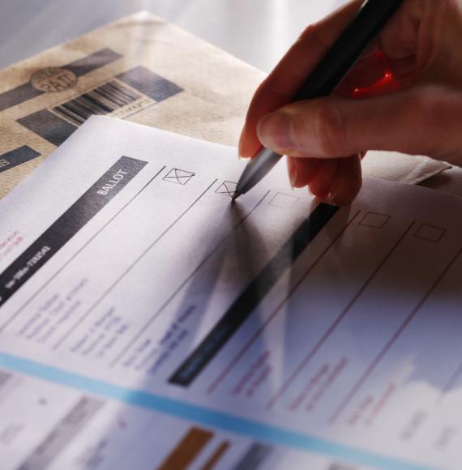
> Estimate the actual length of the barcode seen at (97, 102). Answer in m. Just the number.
0.038
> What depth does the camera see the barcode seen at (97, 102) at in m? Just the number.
0.491
